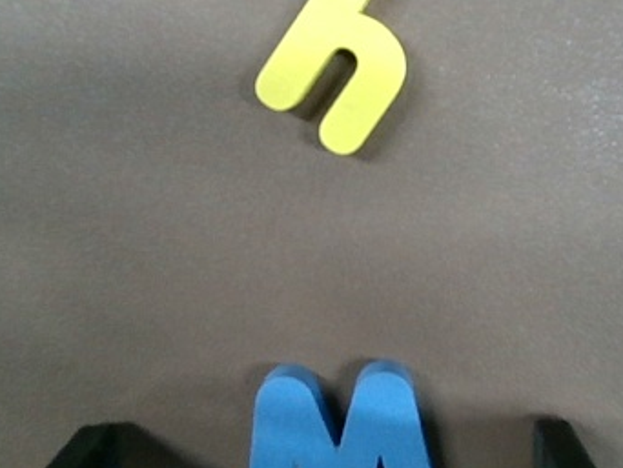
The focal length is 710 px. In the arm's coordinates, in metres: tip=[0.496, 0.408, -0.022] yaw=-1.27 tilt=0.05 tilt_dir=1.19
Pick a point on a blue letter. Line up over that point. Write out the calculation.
Blue letter: pixel (294, 437)
Going straight down, the gripper lands at: (327, 432)
Gap right in the picture ≈ -0.004 m
Gap up in the picture ≈ 0.010 m
Picture right, in the arm's axes = (cos(yaw), sin(yaw)) = (cos(-1.27), sin(-1.27)) = (0.296, -0.955)
Picture up, in the arm's axes = (-sin(yaw), cos(yaw)) = (0.955, 0.296)
Move = gap right × picture right + gap up × picture up = -0.004 × (0.296, -0.955) + 0.010 × (0.955, 0.296) = (0.008, 0.007) m
Target = tip + move = (0.496, 0.408) + (0.008, 0.007) = (0.504, 0.415) m
Distance to move = √(0.008² + 0.007²) = 0.011 m
Lined up to begin with (within 0.02 m)? 0.011 < 0.02, so yes
